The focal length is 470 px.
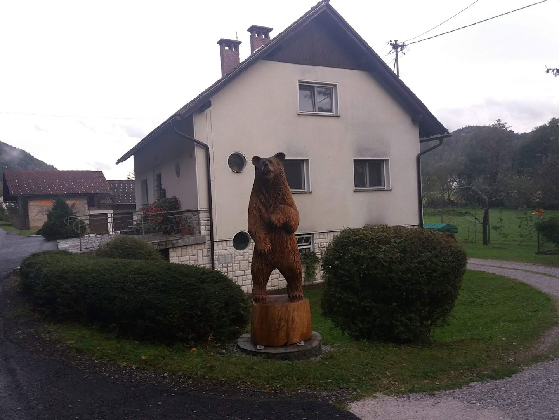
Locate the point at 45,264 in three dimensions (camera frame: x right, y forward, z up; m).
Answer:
(-4.04, 8.09, -0.94)

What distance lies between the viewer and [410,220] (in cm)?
1738

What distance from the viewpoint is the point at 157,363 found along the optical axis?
551 cm

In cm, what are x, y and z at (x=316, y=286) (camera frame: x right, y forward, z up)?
(122, 1557, -252)

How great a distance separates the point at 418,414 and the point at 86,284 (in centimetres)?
485

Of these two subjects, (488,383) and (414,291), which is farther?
(414,291)

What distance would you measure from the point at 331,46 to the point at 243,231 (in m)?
6.93

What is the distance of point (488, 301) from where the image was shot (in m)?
12.0

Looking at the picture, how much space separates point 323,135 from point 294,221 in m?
9.66

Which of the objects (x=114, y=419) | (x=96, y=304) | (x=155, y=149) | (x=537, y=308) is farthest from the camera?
(x=155, y=149)

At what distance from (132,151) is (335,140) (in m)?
7.79

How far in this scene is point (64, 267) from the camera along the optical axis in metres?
7.47

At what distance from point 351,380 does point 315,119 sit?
1122 centimetres

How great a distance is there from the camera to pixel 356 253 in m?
6.94

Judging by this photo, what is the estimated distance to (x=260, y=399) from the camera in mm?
4719

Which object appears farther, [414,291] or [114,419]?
[414,291]

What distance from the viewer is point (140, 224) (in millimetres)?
14422

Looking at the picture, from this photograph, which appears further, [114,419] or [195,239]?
[195,239]

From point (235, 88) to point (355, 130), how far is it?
4507 mm

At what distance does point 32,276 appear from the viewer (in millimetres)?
8031

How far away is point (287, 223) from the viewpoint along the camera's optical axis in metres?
6.15

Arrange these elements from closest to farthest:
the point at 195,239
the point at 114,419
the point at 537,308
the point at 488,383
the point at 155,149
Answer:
the point at 114,419 < the point at 488,383 < the point at 537,308 < the point at 195,239 < the point at 155,149

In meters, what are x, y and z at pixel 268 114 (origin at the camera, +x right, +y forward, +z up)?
(-0.35, 14.53, 2.96)
